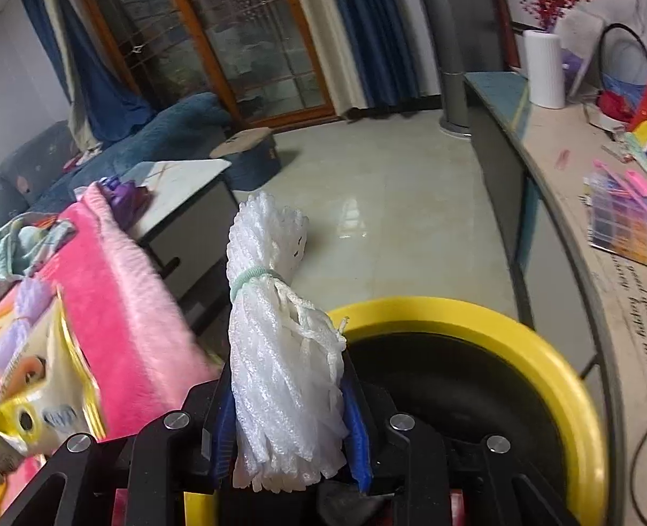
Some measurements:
Input: Depth to the spot at 296,392, please.
Output: The spot at 296,392 sits about 8.0 centimeters away.
Input: If I'm looking through this camera, how far away is the spot at 263,313?
Output: The camera is 10.0 centimeters from the spot at 263,313.
Input: how much further back is the spot at 263,51 compared to the spot at 399,293
Output: 108.3 centimeters farther.
Input: From the camera, how far is the spot at 451,198?
Output: It's roughly 118.2 centimeters from the lens.
